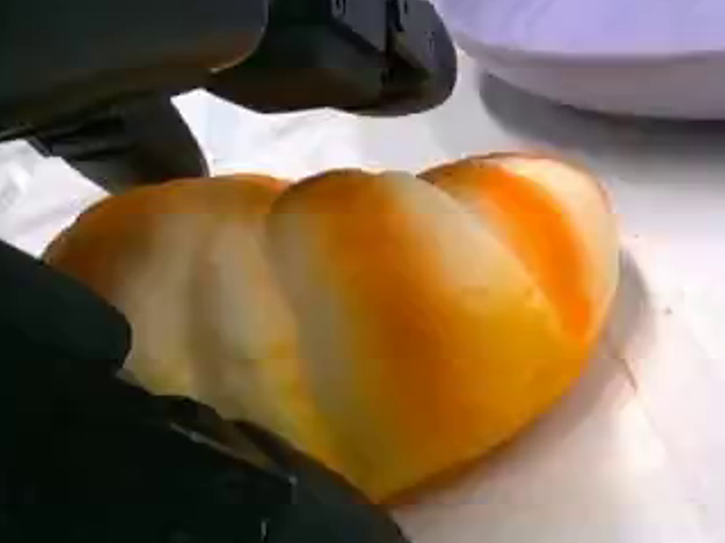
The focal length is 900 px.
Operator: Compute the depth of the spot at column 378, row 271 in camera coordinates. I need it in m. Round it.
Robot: about 0.13 metres
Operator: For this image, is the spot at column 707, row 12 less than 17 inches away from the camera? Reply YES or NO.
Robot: YES
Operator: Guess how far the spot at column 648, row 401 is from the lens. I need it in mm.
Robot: about 144 millimetres
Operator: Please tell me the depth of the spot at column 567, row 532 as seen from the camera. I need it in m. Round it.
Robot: about 0.13 metres
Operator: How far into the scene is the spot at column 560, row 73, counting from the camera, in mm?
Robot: about 194 millimetres
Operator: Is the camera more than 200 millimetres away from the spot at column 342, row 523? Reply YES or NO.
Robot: NO
